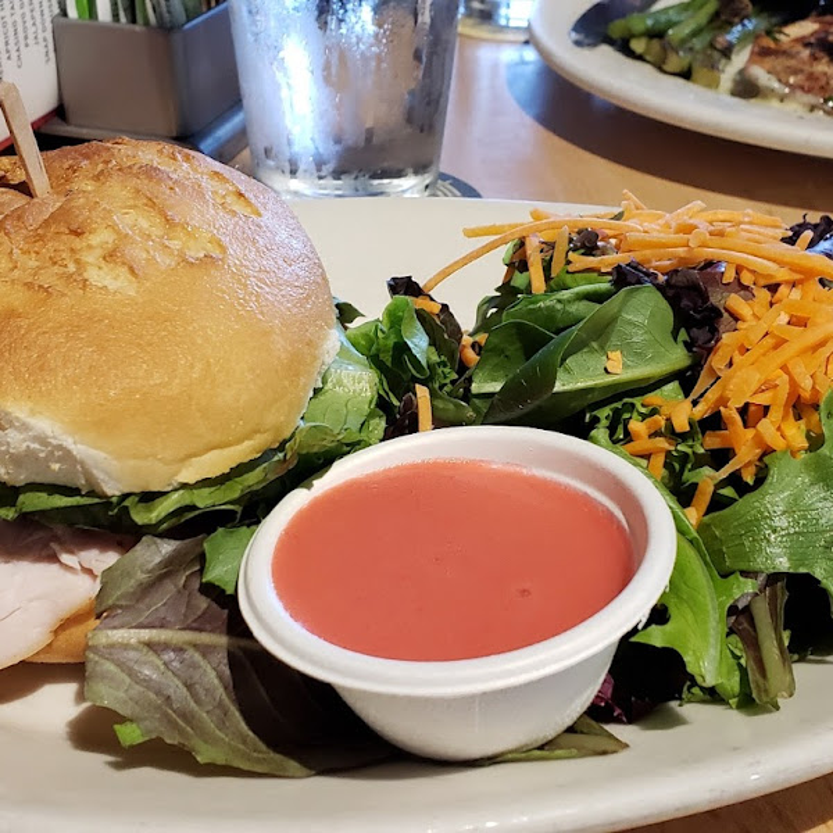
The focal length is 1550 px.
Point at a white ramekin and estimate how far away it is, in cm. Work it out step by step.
Pixel: (493, 680)
Endpoints: (306, 672), (672, 531)
Span in pixels = sqrt((672 - 306)^2 + (672 - 531)^2) = 392 px
Actual span: about 6.0 cm
Depth = focal length * actual span / span in pixels = 1550 * 6.0 / 392 = 23.7 cm
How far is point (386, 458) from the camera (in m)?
0.27
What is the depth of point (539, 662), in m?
0.23
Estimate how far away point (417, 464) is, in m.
0.27
